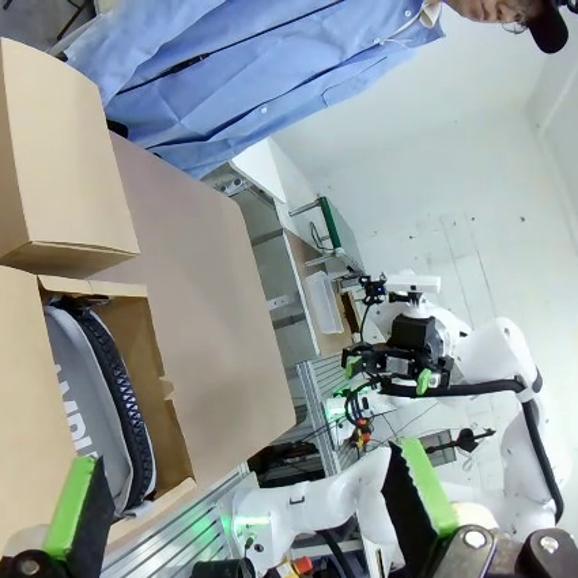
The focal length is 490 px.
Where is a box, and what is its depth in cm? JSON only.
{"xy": [41, 182], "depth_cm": 43.7}
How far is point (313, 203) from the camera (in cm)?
209.4
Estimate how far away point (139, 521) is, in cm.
43.7
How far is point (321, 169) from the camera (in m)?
3.60
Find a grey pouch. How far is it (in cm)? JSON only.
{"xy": [108, 429], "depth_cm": 43.9}
